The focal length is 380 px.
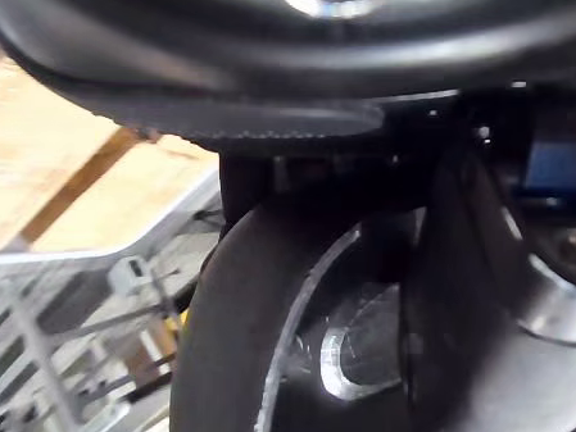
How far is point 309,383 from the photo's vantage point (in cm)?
12.4

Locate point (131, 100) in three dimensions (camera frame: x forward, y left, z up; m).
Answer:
(0.057, 0.021, 0.016)

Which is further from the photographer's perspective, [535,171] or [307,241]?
[307,241]

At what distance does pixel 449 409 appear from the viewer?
73 mm

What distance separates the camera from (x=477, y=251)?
2.23 inches

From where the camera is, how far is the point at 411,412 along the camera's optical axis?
0.293 feet

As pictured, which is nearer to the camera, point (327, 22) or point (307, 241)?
point (327, 22)

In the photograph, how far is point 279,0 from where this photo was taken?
0.04 meters

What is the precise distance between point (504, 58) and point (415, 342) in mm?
61

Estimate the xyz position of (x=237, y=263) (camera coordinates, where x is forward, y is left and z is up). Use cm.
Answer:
(9.1, 1.1, -1.1)

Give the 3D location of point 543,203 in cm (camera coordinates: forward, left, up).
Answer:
(5.0, -3.6, 0.2)

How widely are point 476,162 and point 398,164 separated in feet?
0.12

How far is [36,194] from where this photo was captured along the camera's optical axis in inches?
19.15

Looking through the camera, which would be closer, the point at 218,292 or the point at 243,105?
the point at 243,105

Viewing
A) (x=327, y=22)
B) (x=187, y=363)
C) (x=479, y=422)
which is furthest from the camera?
(x=187, y=363)

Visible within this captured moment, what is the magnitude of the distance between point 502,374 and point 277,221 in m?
0.05

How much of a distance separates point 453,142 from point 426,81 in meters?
0.02

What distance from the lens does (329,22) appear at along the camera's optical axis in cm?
4.5

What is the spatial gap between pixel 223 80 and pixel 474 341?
5.5 centimetres

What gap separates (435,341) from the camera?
73 mm

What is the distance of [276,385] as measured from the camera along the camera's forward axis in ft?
0.26

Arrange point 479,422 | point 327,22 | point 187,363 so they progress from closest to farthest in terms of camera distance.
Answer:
point 327,22
point 479,422
point 187,363

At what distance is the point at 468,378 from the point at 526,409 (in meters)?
0.01
